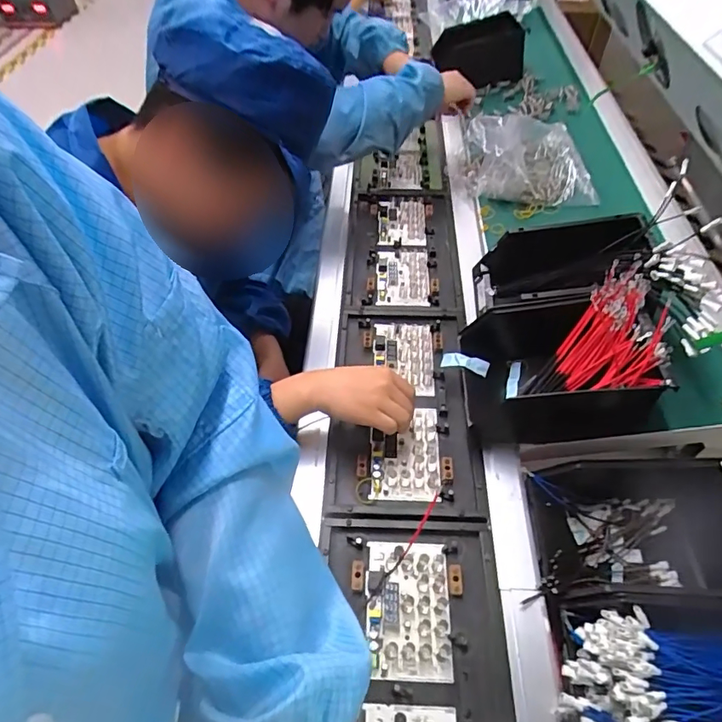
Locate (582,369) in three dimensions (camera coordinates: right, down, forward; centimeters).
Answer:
(28.7, 1.0, 63.1)

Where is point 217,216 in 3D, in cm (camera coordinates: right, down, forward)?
(-18.8, -18.9, 64.0)

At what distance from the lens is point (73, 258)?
19.5 cm

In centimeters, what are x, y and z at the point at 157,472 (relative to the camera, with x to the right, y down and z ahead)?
(-11.8, 6.5, 28.4)

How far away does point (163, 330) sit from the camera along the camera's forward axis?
25.4 cm

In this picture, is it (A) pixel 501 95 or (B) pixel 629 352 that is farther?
(A) pixel 501 95

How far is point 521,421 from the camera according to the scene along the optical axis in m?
0.597

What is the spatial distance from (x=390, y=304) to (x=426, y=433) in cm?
25.4

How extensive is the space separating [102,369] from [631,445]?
2.072 ft

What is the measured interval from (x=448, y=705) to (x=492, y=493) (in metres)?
0.226

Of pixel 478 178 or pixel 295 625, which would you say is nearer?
pixel 295 625

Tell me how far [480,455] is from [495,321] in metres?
0.185

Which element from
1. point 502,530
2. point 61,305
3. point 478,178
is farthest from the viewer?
point 478,178

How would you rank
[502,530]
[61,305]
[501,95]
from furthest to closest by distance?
[501,95] → [502,530] → [61,305]

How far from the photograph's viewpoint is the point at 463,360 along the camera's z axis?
67.6 centimetres

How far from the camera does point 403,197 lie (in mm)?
965

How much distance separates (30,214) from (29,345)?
1.88 inches

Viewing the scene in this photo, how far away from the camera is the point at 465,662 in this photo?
0.498 metres

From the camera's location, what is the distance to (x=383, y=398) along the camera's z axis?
1.920ft

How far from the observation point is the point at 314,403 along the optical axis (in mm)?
595

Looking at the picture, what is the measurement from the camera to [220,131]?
1.836 feet

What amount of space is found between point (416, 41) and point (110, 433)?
1.511 m

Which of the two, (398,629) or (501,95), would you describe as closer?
(398,629)
